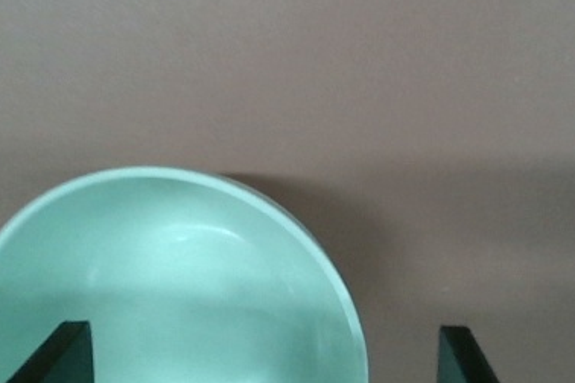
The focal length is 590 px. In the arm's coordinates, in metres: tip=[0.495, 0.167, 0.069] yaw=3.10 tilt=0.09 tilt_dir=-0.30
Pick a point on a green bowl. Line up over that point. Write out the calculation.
Green bowl: at (230, 350)
Where the gripper would land: (294, 264)
Offset right in the picture ~ -0.028 m
Offset up in the picture ~ -0.039 m
Picture right, in the arm's axes = (cos(yaw), sin(yaw)) = (cos(3.10), sin(3.10)) = (-0.999, 0.042)
Picture up, in the arm's axes = (-sin(yaw), cos(yaw)) = (-0.042, -0.999)
Move = offset right * picture right + offset up * picture up = -0.028 * (-0.999, 0.042) + (-0.039) * (-0.042, -0.999) = (0.030, 0.038) m
Target = tip + move = (0.495, 0.167) + (0.030, 0.038) = (0.525, 0.205) m
Length of the move = sqrt(0.030**2 + 0.038**2) = 0.048 m
Lined up before the move (within 0.02 m)? 0.048 >= 0.02, so no
